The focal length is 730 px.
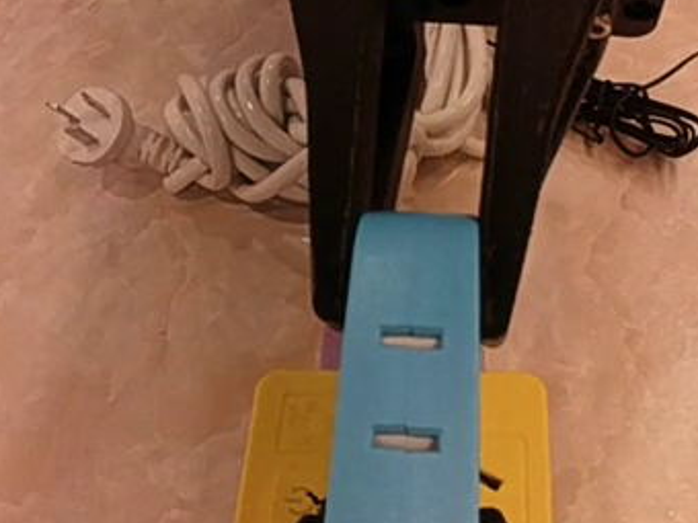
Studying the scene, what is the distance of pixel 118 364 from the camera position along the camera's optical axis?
0.26 metres

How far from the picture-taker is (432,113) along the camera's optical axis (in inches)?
10.37

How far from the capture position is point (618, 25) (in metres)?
0.14

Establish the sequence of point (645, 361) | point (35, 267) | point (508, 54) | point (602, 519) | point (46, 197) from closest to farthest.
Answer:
point (508, 54) < point (602, 519) < point (645, 361) < point (35, 267) < point (46, 197)

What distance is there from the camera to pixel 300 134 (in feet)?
0.87

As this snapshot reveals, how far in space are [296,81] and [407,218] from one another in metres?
0.19

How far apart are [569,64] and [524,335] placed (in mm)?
159

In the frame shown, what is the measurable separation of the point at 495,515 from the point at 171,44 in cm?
32.6

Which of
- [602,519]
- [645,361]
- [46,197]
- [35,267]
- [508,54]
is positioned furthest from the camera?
[46,197]

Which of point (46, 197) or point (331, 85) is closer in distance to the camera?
point (331, 85)

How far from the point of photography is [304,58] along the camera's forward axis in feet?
0.33

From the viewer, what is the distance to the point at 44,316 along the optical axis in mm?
279

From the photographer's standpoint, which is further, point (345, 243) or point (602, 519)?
point (602, 519)

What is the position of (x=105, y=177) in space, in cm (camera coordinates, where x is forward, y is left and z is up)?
(31.5, 11.0, 3.6)

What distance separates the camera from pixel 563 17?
0.09 m

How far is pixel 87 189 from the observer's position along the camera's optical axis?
313mm

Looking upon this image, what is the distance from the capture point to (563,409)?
0.732 feet

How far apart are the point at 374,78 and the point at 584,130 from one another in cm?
19.7

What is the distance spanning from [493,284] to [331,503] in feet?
0.13

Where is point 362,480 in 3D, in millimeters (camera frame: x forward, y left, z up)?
(75, -1, -23)

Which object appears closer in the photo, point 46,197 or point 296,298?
point 296,298

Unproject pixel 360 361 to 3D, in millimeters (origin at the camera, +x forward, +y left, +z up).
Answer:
(83, -1, -12)

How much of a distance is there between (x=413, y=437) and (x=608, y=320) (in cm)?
17.7
